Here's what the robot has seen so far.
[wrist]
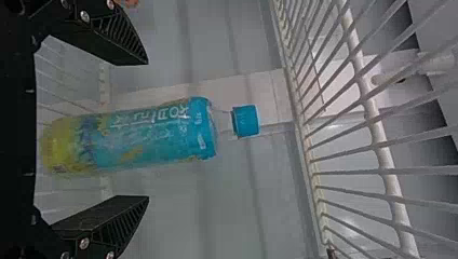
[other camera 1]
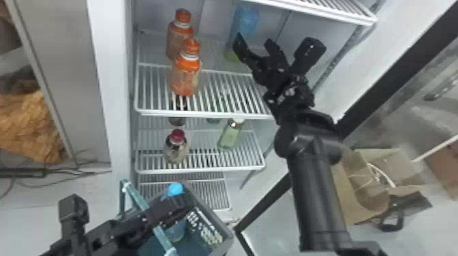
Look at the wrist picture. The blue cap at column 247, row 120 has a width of 2.7 cm.
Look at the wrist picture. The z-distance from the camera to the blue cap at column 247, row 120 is 22.8 cm.
